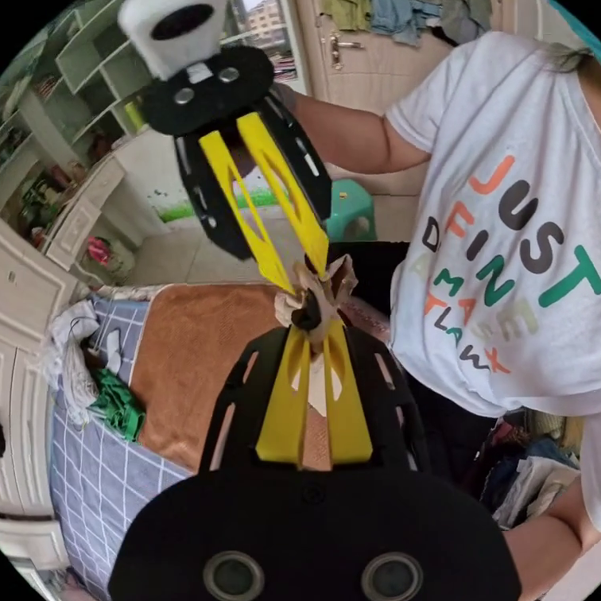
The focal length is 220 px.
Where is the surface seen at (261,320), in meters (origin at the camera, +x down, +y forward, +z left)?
(0.081, 0.909, 0.162)

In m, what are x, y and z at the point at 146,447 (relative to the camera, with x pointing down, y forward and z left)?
(0.652, 0.742, 0.727)

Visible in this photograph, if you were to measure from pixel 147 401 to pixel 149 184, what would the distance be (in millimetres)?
2010

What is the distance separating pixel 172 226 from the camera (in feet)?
7.664

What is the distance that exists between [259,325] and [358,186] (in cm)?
133.6

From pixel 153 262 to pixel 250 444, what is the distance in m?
2.736

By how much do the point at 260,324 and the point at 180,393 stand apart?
18.68 inches

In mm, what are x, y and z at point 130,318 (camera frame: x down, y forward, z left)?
(82, 1090, 993)

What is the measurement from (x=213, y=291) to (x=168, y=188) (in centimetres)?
160.1

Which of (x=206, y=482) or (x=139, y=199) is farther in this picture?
(x=139, y=199)

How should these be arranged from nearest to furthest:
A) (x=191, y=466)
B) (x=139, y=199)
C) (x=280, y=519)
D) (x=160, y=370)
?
(x=280, y=519)
(x=191, y=466)
(x=160, y=370)
(x=139, y=199)

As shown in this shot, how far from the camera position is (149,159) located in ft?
4.962

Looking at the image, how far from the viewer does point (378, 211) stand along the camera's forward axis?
5.921 ft

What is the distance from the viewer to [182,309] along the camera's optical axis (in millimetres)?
1031

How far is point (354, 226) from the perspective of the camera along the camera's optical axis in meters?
1.536

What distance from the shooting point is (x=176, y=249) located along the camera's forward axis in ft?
7.267

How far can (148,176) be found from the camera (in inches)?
66.31

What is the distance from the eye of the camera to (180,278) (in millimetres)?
1979

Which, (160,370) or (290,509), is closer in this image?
(290,509)

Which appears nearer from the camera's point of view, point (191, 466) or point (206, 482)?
point (206, 482)

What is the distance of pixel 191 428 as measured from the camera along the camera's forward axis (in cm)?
76.4

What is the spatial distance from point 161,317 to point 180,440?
613 mm

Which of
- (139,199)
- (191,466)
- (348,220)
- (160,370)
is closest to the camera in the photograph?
(191,466)
